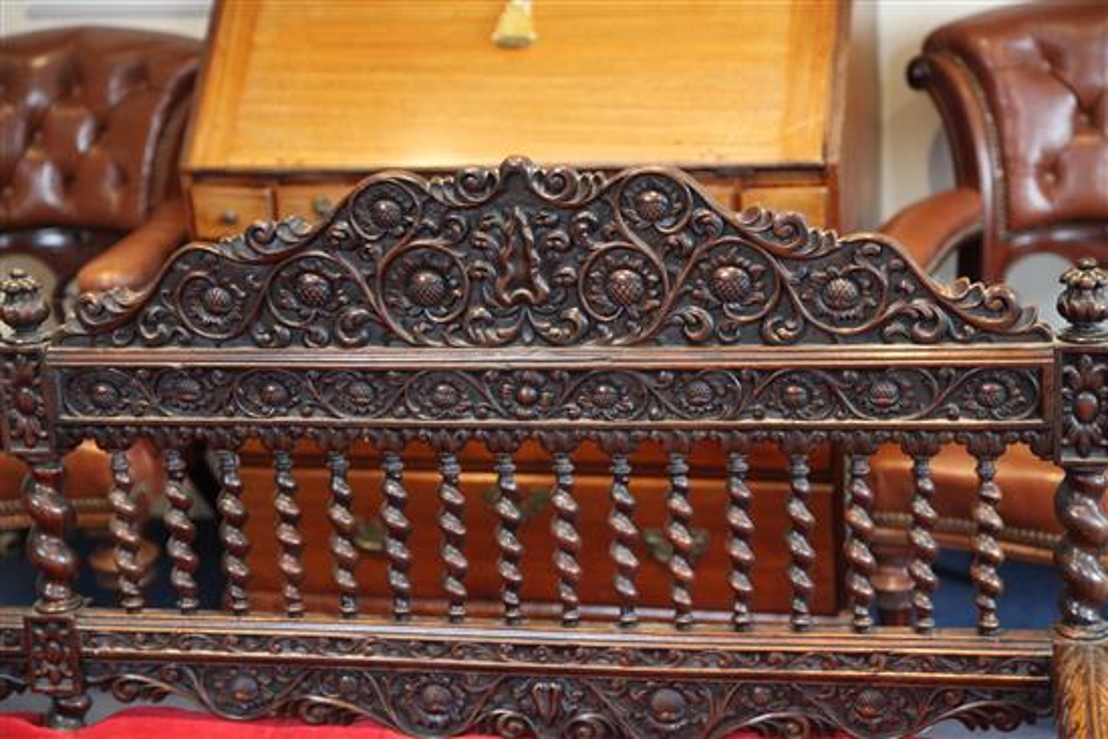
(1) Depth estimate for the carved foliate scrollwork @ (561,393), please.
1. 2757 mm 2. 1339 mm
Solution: 1
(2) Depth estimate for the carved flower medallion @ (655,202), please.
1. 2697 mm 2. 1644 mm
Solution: 1
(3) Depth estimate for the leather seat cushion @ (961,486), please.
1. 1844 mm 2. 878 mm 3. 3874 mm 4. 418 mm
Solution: 3
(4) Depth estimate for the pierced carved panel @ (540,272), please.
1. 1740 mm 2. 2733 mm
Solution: 2
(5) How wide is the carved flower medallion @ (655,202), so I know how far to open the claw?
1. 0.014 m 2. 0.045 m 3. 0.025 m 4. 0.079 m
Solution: 4
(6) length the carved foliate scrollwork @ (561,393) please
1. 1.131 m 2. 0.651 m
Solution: 1
